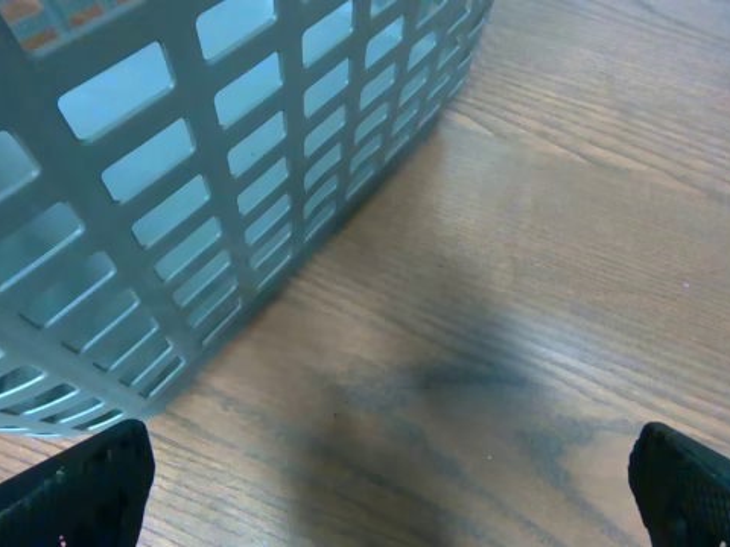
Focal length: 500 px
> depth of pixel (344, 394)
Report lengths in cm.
Approx. 26.0 centimeters.
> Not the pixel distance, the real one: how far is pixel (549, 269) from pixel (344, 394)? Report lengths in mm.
Approx. 148 millimeters.
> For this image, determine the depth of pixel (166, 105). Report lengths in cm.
Approx. 12.3 centimeters.
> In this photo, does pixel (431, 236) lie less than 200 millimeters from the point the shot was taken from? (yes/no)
No.
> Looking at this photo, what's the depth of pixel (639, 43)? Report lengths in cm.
Approx. 42.5 centimeters.
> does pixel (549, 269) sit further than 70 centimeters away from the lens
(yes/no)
No.
